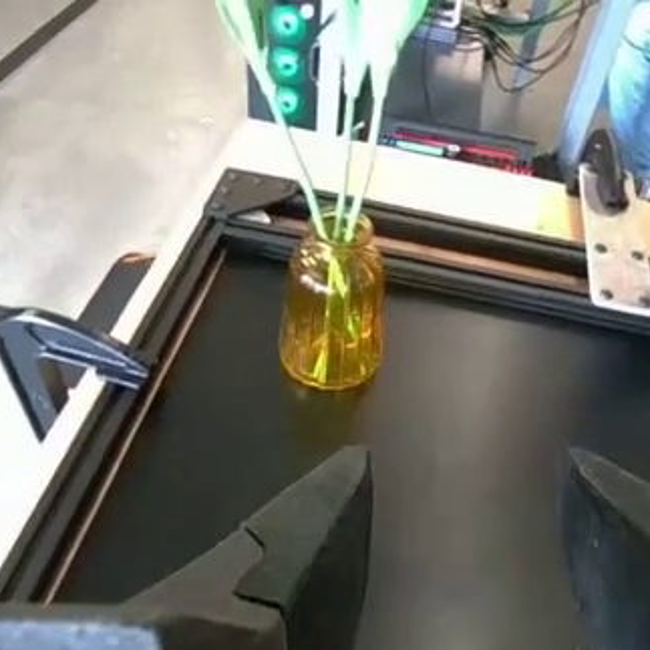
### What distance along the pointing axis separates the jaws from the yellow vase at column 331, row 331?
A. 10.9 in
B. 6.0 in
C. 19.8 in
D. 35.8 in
A

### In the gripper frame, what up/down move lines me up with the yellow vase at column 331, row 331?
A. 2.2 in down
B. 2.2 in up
A

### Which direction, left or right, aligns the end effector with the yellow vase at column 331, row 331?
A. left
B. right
A

